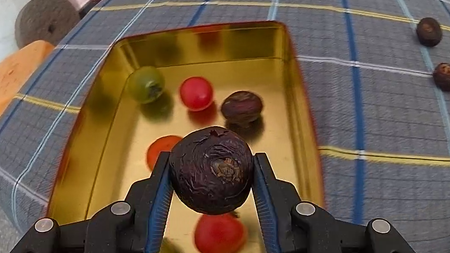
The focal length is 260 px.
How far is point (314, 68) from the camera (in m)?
0.250
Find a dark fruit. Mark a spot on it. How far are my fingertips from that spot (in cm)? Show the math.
Where the fingertips would meet: pixel (210, 159), depth: about 13.1 cm
Dark fruit: pixel (211, 162), depth: about 9.9 cm
Ahead = object depth - fingertip depth = 9.9 - 13.1 = -3.2 cm
Right of the fingertips: about 0.0 cm
Down from the fingertips: about -0.7 cm
Straight-line distance = sqrt(ahead^2 + right^2 + down^2) = sqrt((-3.2)^2 + 0.0^2 + (-0.7)^2) = 3.3 cm
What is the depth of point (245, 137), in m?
0.212
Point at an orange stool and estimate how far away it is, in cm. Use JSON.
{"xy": [12, 73], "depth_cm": 66.5}
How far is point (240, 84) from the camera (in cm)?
25.0
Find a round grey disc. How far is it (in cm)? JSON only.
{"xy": [47, 18], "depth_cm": 128.1}
